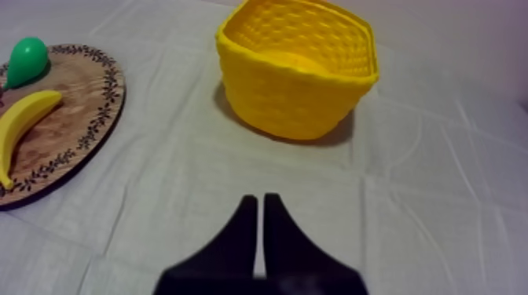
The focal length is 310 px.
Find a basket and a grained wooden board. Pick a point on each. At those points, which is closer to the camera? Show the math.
Basket: at (295, 43), depth ≈ 47.5 cm
Grained wooden board: at (59, 144), depth ≈ 28.6 cm
Comparison: 28.6 < 47.5
Answer: grained wooden board
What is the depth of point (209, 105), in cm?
37.9
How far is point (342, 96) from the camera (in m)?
0.299
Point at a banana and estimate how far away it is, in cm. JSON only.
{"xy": [34, 107], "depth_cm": 28.7}
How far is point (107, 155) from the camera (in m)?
0.299
